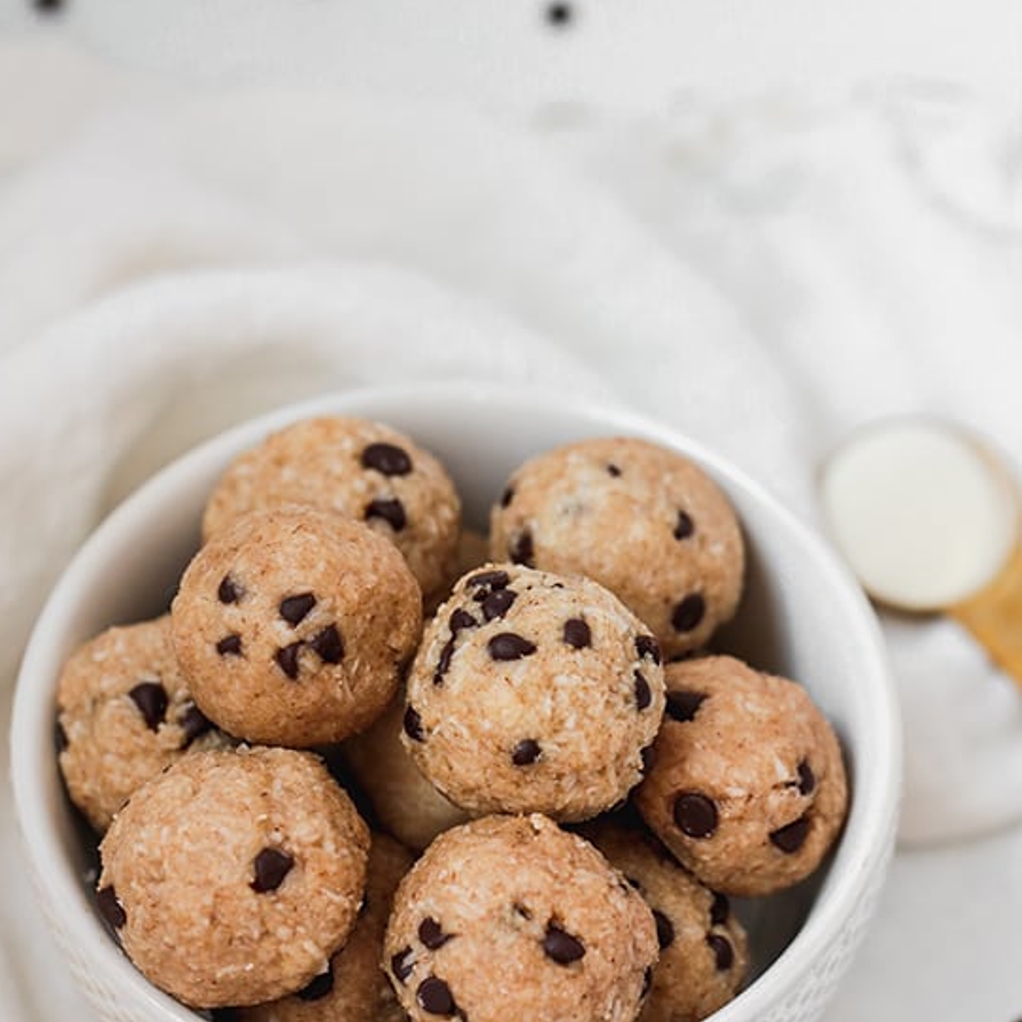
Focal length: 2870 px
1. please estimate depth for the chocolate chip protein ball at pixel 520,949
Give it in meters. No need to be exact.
0.43
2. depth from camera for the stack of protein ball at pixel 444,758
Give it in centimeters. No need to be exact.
44
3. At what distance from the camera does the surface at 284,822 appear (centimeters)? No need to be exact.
44
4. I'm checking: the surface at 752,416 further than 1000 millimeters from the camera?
no
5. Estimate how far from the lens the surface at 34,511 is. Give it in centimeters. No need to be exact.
53
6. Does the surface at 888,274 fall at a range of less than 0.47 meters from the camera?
no
